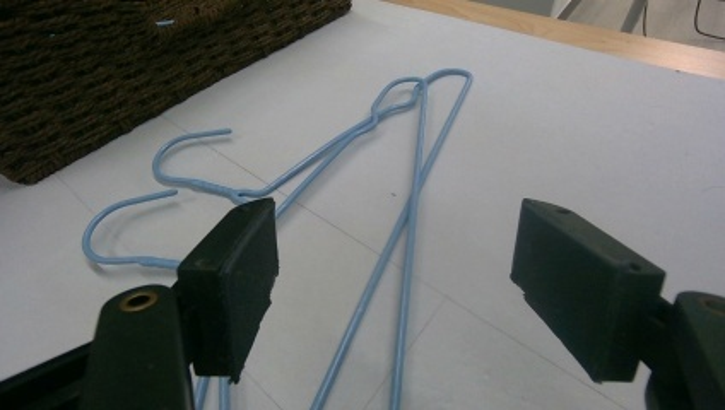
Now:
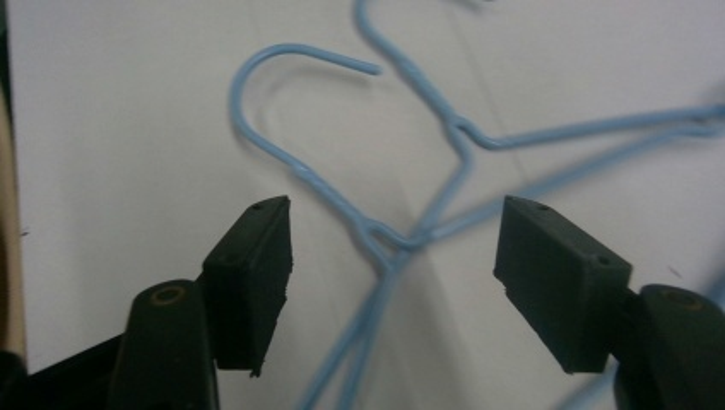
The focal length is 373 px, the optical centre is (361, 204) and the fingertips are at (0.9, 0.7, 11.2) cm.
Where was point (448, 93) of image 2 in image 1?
[227, 183]
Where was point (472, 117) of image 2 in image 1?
[245, 186]
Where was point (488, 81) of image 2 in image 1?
[247, 166]
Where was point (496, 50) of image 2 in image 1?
[247, 152]
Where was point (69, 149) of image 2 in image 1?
out of view
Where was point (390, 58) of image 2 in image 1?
[184, 184]
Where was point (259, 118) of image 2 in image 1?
[110, 254]
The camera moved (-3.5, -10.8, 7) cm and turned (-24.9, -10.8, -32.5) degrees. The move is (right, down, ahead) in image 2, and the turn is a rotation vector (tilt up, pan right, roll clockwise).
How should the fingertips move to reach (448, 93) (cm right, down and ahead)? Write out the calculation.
Same point in image 1: (227, 183)
Lens distortion: small
With the camera's turn undone = (227, 183) rotated by (24.9, 10.8, 32.5) degrees = (369, -43)
Shift in y = -43 - 93 = -136 px
Pixels from centre = -43 - 204 = -247 px
Depth = (focal length * move down - pixels from centre * move ahead) / shift = (373 * (-10.8) - (-247) * 7) / (-136) = (-4028.4 - (-1729)) / (-136) = -2299.4 / (-136) = 16.9 cm
Right of the camera = (x - centre x) * depth / focal length = (448 - 361) * 16.9 / 373 = 3.9 cm
Down from the camera = (y - centre y) * depth / focal length = (93 - 204) * 16.9 / 373 = -5.0 cm
Offset = (right, down, depth) - fingertips = (3.9, -5.0, 16.9) - (0.9, 0.7, 11.2) = (3.0, -5.7, 5.7) cm
Would the fingertips close on that exact spot? no
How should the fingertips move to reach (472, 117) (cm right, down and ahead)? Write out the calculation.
Same point in image 1: (245, 186)
Lens distortion: small
With the camera's turn undone = (245, 186) rotated by (24.9, 10.8, 32.5) degrees = (384, -29)
Shift in y = -29 - 117 = -146 px
Pixels from centre = -29 - 204 = -233 px
Depth = (focal length * move down - pixels from centre * move ahead) / shift = (373 * (-10.8) - (-233) * 7) / (-146) = (-4028.4 - (-1631)) / (-146) = -2397.4 / (-146) = 16.4 cm
Right of the camera = (x - centre x) * depth / focal length = (472 - 361) * 16.4 / 373 = 4.9 cm
Down from the camera = (y - centre y) * depth / focal length = (117 - 204) * 16.4 / 373 = -3.8 cm
Offset = (right, down, depth) - fingertips = (4.9, -3.8, 16.4) - (0.9, 0.7, 11.2) = (4.0, -4.5, 5.2) cm
Would the fingertips close on that exact spot? no
